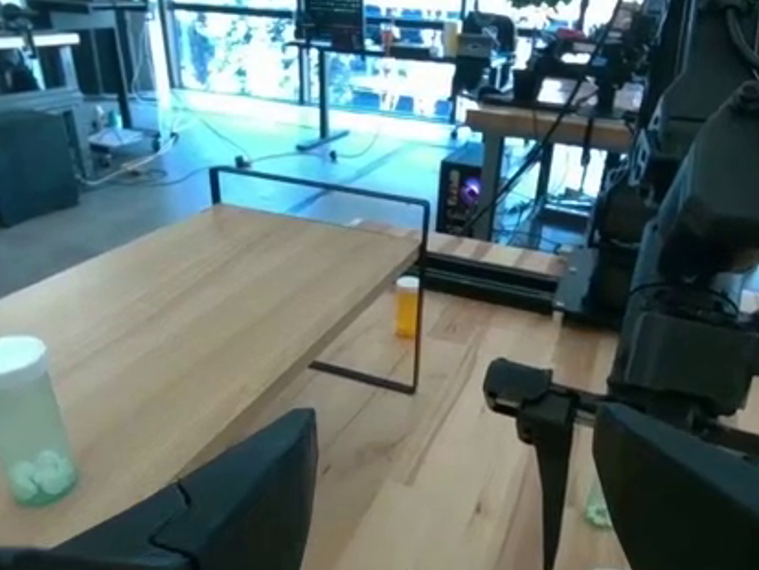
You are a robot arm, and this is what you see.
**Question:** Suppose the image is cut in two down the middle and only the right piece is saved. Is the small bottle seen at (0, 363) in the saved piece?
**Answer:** No

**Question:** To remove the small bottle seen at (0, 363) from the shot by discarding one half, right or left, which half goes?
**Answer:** Left

